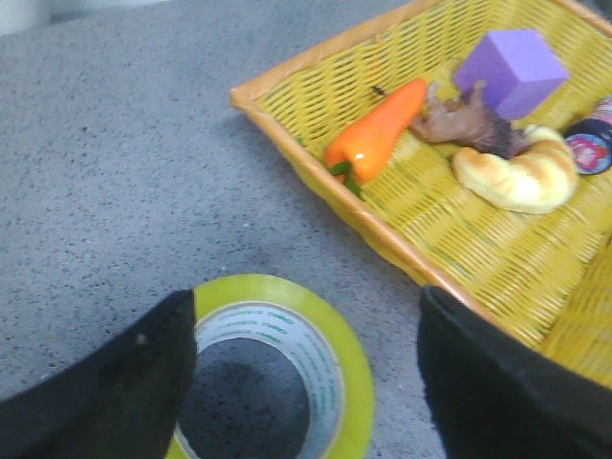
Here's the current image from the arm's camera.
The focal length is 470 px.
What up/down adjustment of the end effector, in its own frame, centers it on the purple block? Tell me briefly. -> Just 0.048 meters up.
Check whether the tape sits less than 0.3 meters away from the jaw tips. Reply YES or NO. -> YES
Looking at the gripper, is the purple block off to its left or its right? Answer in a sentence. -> Pretty sure it's right.
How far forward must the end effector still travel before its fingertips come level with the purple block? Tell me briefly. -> Approximately 0.321 meters.
